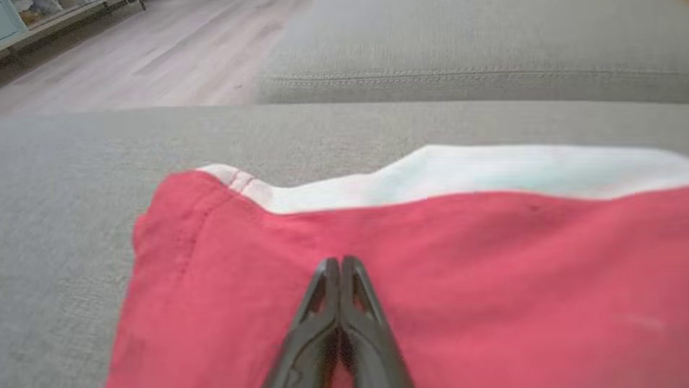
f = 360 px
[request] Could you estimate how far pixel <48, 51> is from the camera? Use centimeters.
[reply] 210.5
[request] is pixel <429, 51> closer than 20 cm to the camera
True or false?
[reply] false
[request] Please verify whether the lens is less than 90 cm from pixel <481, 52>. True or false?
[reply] true
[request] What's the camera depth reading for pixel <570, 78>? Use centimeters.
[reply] 36.1
